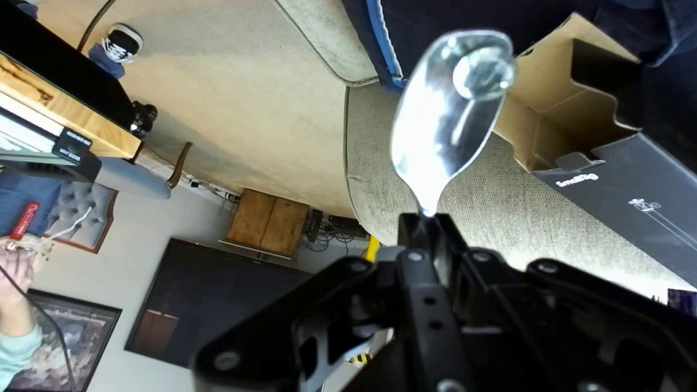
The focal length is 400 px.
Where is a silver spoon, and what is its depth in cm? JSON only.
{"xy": [463, 75], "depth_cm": 14.3}
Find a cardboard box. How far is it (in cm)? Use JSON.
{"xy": [618, 165], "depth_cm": 27.2}
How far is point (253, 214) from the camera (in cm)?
338.5
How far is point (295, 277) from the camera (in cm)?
331.2
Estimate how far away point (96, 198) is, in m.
2.90
